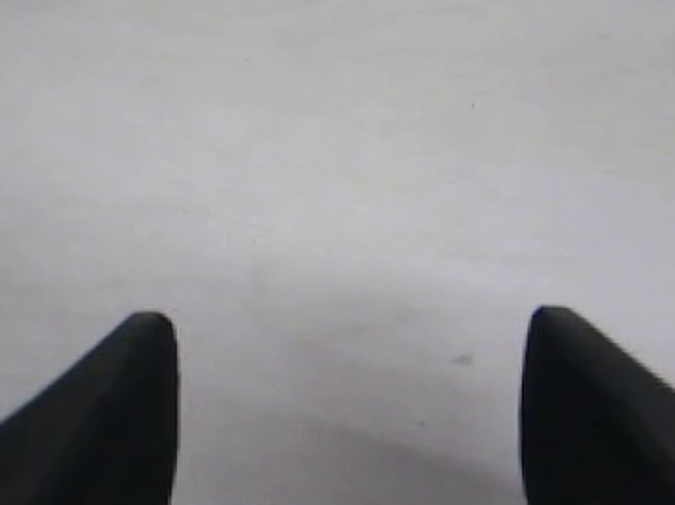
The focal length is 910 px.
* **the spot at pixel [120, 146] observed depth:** 0.220 meters
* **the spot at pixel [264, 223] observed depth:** 0.218 meters
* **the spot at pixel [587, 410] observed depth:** 0.097 meters
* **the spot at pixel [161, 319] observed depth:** 0.114 meters
